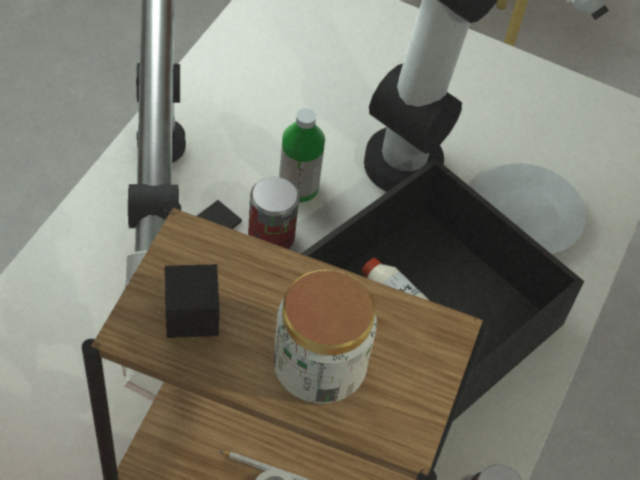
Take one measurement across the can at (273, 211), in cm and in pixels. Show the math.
Actual size ≈ 7.2 cm
Endpoints: (249, 209), (297, 214)
Size in the image = sqrt((297 - 249)^2 + (214 - 209)^2) = 48 px
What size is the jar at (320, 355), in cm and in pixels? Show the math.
Actual size ≈ 11.7 cm
Endpoints: (311, 401), (337, 271)
Size in the image = sqrt((337 - 311)^2 + (401 - 271)^2) = 133 px
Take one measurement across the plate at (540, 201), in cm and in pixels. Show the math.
Actual size ≈ 17.7 cm
Endpoints: (498, 167), (580, 234)
Size in the image = sqrt((580 - 498)^2 + (234 - 167)^2) = 106 px
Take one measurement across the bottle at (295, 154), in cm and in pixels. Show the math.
Actual size ≈ 6.3 cm
Endpoints: (281, 153), (322, 157)
Size in the image = sqrt((322 - 281)^2 + (157 - 153)^2) = 41 px
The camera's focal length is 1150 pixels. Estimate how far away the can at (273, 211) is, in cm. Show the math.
Depth = focal length * actual size / size in the image = 1150 * 7.2 / 48 = 172.5 cm
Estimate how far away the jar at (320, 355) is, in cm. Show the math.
Depth = focal length * actual size / size in the image = 1150 * 11.7 / 133 = 101.2 cm
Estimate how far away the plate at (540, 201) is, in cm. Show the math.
Depth = focal length * actual size / size in the image = 1150 * 17.7 / 106 = 192.0 cm
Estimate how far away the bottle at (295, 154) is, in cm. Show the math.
Depth = focal length * actual size / size in the image = 1150 * 6.3 / 41 = 176.7 cm
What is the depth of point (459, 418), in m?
1.644
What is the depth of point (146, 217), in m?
1.512
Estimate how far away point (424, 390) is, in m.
1.008
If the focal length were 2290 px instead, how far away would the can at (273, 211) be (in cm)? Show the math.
Depth = focal length * actual size / size in the image = 2290 * 7.2 / 48 = 343.5 cm
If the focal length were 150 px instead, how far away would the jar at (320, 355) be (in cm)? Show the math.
Depth = focal length * actual size / size in the image = 150 * 11.7 / 133 = 13.2 cm
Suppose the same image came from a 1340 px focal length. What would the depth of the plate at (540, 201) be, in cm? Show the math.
Depth = focal length * actual size / size in the image = 1340 * 17.7 / 106 = 223.8 cm
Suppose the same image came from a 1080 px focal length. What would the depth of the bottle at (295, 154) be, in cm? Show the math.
Depth = focal length * actual size / size in the image = 1080 * 6.3 / 41 = 166.0 cm
